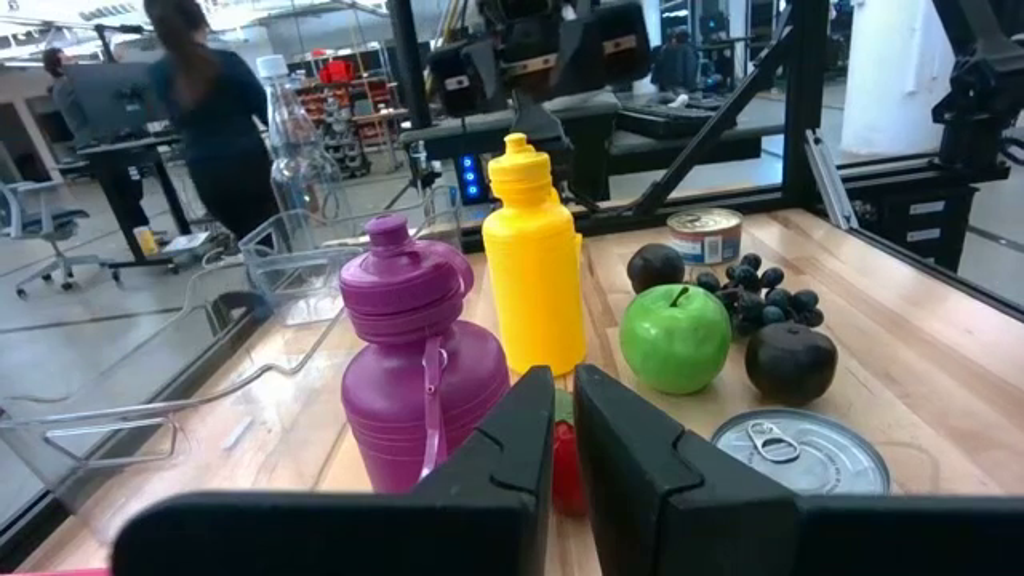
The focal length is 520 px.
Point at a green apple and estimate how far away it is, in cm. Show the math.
Position in the image: (677, 330)
Edge pixels: (620, 339), (730, 339)
Span in pixels = 730 - 620 = 110 px
Physical span ≈ 7.7 cm
Distance from the camera = focal length * physical span / span in pixels = 520 * 7.7 / 110 = 36.4 cm
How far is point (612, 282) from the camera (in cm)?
60.0
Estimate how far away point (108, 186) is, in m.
3.95
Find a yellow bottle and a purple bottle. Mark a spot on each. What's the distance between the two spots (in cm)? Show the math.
Yellow bottle: pixel (532, 239), depth ≈ 38.5 cm
Purple bottle: pixel (424, 381), depth ≈ 19.6 cm
Gap across the image ≈ 8.7 cm
Depth gap = 38.5 - 19.6 = 18.9 cm
Distance = sqrt(gap across the image^2 + depth gap^2) = sqrt(8.7^2 + 18.9^2) = 20.8 cm
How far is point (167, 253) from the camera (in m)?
4.36
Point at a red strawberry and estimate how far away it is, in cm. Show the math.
Position in the image: (567, 479)
Edge pixels: (569, 394), (569, 516)
Span in pixels = 516 - 394 = 122 px
Physical span ≈ 6.9 cm
Distance from the camera = focal length * physical span / span in pixels = 520 * 6.9 / 122 = 29.4 cm
